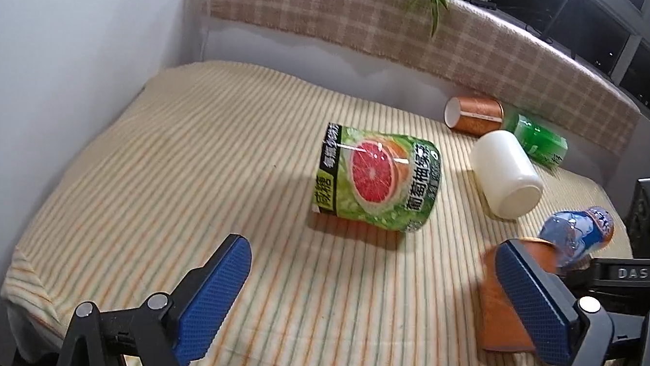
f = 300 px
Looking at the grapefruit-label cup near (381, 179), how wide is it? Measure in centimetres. 9.2 centimetres.
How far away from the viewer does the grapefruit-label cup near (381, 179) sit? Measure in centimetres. 22.2 centimetres.
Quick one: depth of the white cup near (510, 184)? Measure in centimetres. 30.2 centimetres.
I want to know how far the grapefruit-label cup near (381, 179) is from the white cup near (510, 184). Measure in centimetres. 16.6 centimetres.
